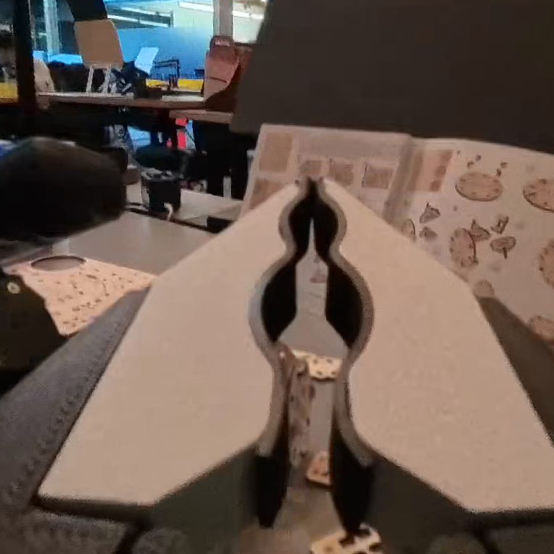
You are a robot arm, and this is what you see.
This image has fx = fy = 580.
Quick check: how far is the point at 232,68 from the open illustrated booklet located at 519,232? Round it. Say it as you would aloud.
Answer:
Two hundred twenty-nine centimetres
Quick check: how far is the point at 85,424 from the point at 268,552? Round it. Say it as you would aloud.
Answer:
Twenty-two centimetres
Quick check: how far is the point at 296,491 from the point at 188,382? Round it. Say it as you would aloud.
Answer:
Twenty-four centimetres
Quick check: how far is the point at 152,450 from the point at 101,24? Round it. Say it as you would aloud.
Answer:
Three hundred fifteen centimetres
Compute the depth of the open illustrated booklet located at 519,232 in camera coordinates. Round it. Say it as you would aloud.
Answer:
Forty-one centimetres
Estimate depth: the point at 296,491. Round it. Say it as you would aloud.
Answer:
Thirty centimetres
Looking at this photo, what's the depth of the point at 152,450? Round it. Say it as you would aloud.
Answer:
Seven centimetres
